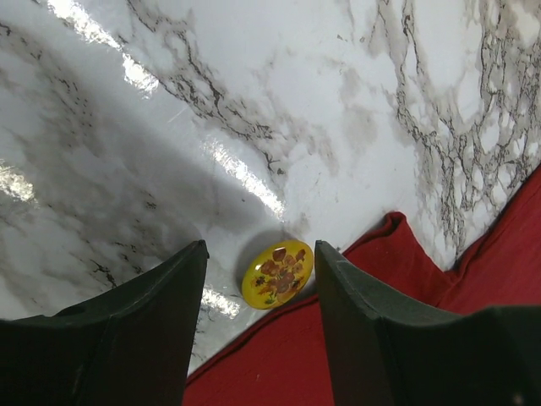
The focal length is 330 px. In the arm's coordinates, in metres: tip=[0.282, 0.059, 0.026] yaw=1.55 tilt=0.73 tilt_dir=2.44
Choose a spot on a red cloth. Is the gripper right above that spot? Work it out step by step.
Red cloth: pixel (273, 365)
Going straight down, the gripper lands at: (244, 236)
Gap right in the image ≈ 0.016 m
Gap up in the image ≈ -0.089 m
Image right, in the arm's axes = (cos(yaw), sin(yaw)) = (cos(1.55), sin(1.55)) = (0.021, 1.000)
Image up, in the arm's axes = (-sin(yaw), cos(yaw)) = (-1.000, 0.021)
Move = gap right * image right + gap up * image up = 0.016 * (0.021, 1.000) + (-0.089) * (-1.000, 0.021) = (0.089, 0.014) m
Target = tip + move = (0.282, 0.059) + (0.089, 0.014) = (0.371, 0.073) m
Distance to move = sqrt(0.089^2 + 0.014^2) = 0.090 m
Lined up (within 0.02 m)? 0.090 >= 0.02, so no
